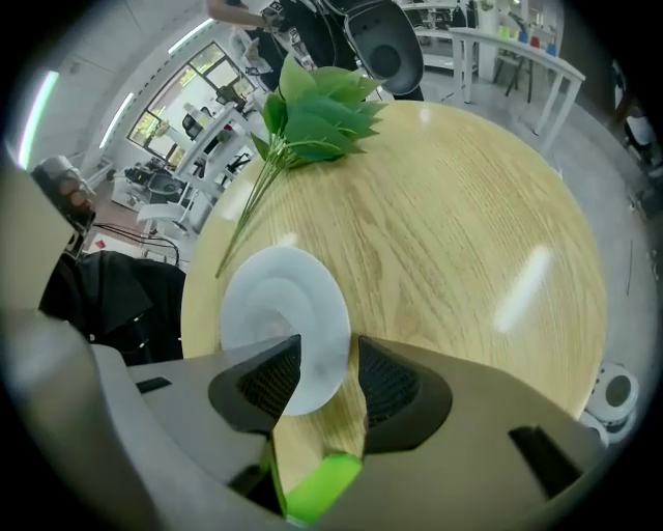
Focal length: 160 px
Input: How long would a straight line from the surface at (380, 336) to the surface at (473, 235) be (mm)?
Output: 101
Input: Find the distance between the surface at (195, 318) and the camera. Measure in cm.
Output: 20.0
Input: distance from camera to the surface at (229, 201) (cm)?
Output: 23.9
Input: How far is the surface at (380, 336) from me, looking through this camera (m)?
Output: 0.101
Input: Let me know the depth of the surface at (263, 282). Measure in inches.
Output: 5.8
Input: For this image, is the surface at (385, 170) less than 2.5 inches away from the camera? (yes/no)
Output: No
